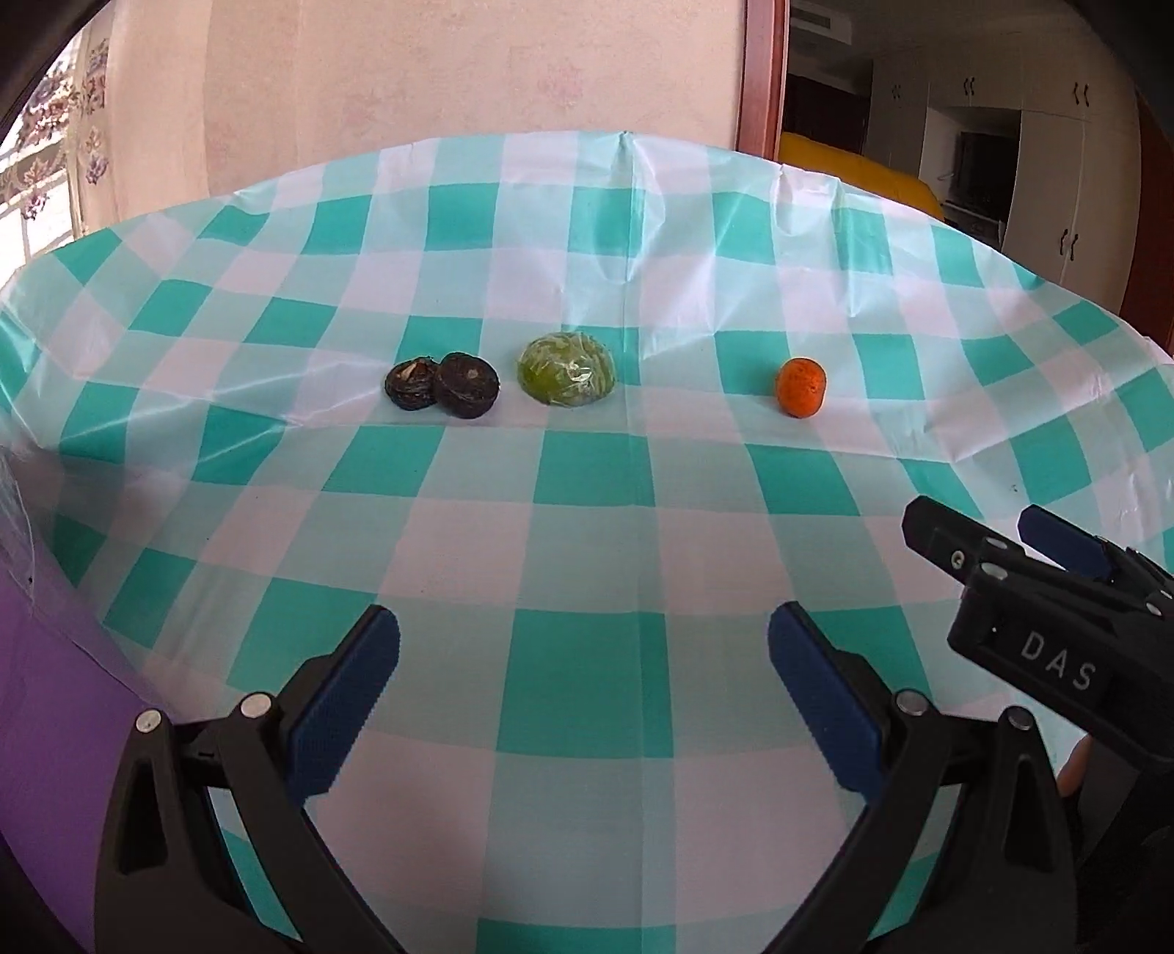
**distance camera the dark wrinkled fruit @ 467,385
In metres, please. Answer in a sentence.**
The camera is separated from the dark wrinkled fruit @ 467,385 by 0.250 m.

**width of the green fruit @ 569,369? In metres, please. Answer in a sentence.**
To fit around the green fruit @ 569,369, the fingers should spread 0.059 m.

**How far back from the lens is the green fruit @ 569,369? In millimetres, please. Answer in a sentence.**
Along the camera's viewing axis, the green fruit @ 569,369 is 262 mm out.

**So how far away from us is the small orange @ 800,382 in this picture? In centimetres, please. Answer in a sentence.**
In this image, the depth of the small orange @ 800,382 is roughly 25.7 cm.

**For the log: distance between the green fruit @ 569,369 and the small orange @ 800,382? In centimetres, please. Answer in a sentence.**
The distance separating the green fruit @ 569,369 and the small orange @ 800,382 is roughly 14.5 cm.

